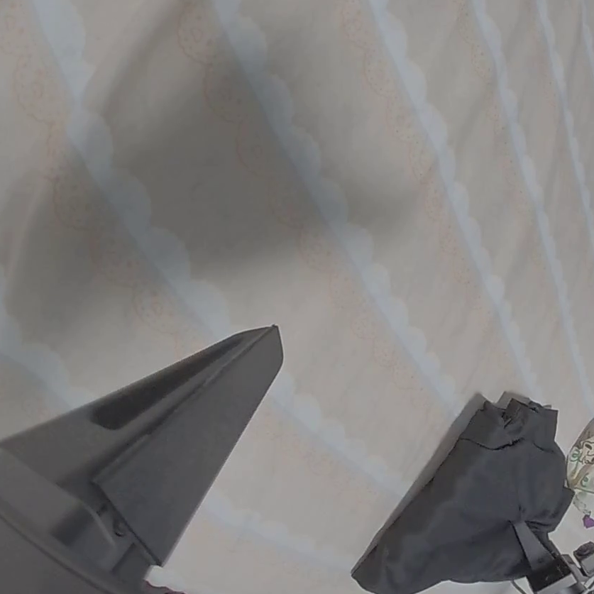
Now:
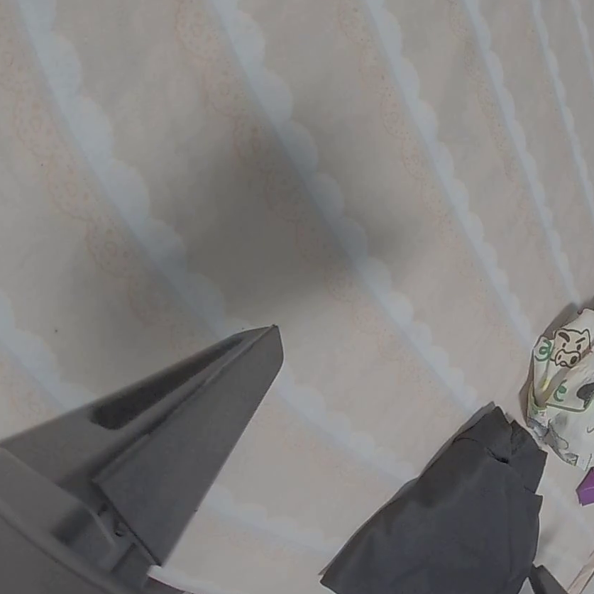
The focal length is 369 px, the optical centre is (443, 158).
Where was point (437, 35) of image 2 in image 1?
[542, 334]
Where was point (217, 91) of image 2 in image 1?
[445, 436]
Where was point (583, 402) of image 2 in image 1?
out of view
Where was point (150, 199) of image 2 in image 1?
[418, 491]
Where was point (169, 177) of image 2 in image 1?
[425, 479]
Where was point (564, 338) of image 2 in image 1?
[588, 448]
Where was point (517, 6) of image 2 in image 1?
[586, 272]
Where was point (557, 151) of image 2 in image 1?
out of view
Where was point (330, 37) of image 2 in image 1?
[493, 378]
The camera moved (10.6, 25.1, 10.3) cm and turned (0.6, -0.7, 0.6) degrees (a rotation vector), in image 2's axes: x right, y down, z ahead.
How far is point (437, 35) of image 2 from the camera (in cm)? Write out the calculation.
In image 1: (542, 334)
Lens distortion: too large to triangulate
Estimated depth ~ 22.6 cm
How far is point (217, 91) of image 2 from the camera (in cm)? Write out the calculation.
In image 1: (445, 436)
Lens distortion: too large to triangulate
Estimated depth ~ 14.4 cm
